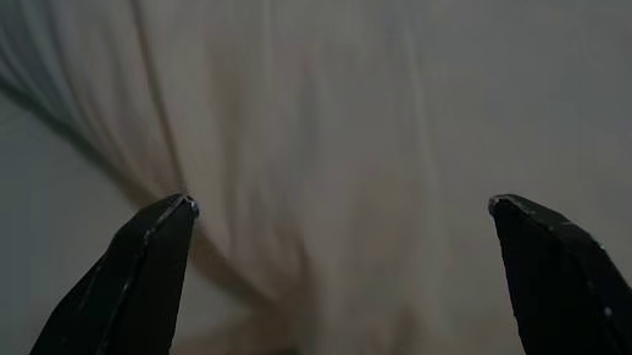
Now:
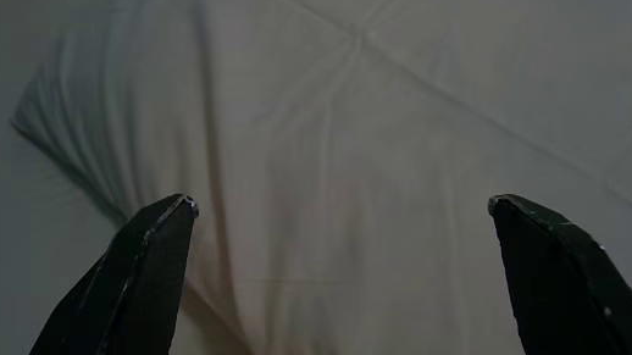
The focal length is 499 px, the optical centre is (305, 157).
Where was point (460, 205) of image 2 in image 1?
[419, 64]
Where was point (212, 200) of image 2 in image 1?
[154, 102]
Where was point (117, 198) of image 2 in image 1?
[61, 113]
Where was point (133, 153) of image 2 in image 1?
[63, 60]
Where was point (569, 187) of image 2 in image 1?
[538, 26]
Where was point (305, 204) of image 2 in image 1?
[251, 87]
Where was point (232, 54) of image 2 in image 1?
out of view
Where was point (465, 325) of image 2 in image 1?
[432, 190]
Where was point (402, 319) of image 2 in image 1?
[365, 194]
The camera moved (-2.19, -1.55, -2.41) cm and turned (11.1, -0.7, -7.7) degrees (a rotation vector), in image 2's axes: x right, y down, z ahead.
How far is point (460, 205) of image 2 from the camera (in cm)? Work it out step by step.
Match in image 1: (419, 64)
Lens distortion: small
With the camera's turn undone = (419, 64) rotated by (-11.1, 0.7, 7.7) degrees = (429, 178)
Parallax in x = 429 - 460 = -31 px
Pixels from centre = 429 - 305 = 124 px
Depth = (focal length * move right - pixels from centre * move ahead) / parallax = (499 * (-2.19) - 124 * (-2.41)) / (-31) = (-1092.81 - (-298.84)) / (-31) = -793.97 / (-31) = 25.6 cm
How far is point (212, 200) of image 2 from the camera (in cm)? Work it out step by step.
Match in image 1: (154, 102)
Lens distortion: small
With the camera's turn undone = (154, 102) rotated by (-11.1, 0.7, 7.7) degrees = (164, 180)
Parallax in x = 164 - 212 = -48 px
Pixels from centre = 164 - 305 = -141 px
Depth = (focal length * move right - pixels from centre * move ahead) / parallax = (499 * (-2.19) - (-141) * (-2.41)) / (-48) = (-1092.81 - 339.81) / (-48) = -1432.62 / (-48) = 29.8 cm
